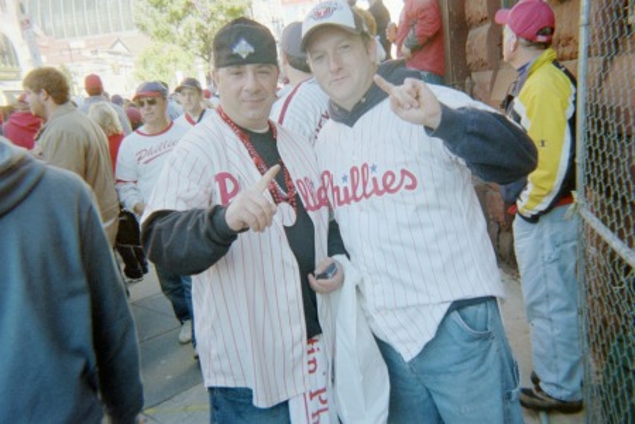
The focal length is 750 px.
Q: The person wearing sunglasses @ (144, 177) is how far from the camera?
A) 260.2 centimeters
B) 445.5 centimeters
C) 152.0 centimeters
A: B)
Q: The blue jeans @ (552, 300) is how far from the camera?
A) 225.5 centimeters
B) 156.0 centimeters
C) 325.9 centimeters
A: C)
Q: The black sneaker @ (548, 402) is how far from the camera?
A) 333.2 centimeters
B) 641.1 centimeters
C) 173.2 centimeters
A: A)
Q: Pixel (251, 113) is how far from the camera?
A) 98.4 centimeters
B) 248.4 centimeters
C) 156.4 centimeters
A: B)
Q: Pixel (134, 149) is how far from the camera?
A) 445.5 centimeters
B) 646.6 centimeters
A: A)
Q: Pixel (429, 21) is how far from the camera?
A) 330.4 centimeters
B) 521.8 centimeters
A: B)
